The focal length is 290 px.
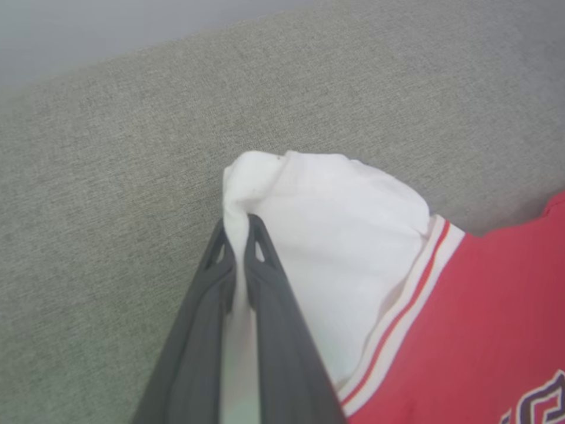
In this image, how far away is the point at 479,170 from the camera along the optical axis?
0.674 feet

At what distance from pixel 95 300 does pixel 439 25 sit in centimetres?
32.0

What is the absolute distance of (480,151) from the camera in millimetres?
210

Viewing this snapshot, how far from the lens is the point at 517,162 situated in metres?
0.215

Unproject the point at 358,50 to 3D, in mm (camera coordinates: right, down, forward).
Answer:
(56, -120, 216)

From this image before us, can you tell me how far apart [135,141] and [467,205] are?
0.212m

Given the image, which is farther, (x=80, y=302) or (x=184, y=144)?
(x=184, y=144)

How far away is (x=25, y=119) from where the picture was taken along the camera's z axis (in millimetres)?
155

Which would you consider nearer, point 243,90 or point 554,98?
point 243,90

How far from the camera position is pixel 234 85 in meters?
0.187

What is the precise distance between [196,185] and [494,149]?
206 millimetres

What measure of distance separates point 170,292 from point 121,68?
14.9 cm

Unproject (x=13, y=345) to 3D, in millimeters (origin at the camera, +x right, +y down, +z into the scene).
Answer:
(-129, 65, 125)

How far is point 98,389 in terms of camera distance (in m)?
0.129

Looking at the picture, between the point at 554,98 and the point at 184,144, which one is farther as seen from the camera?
the point at 554,98

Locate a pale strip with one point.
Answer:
(27, 47)

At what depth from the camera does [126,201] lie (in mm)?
152

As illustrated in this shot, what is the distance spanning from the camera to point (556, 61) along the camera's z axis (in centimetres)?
26.0
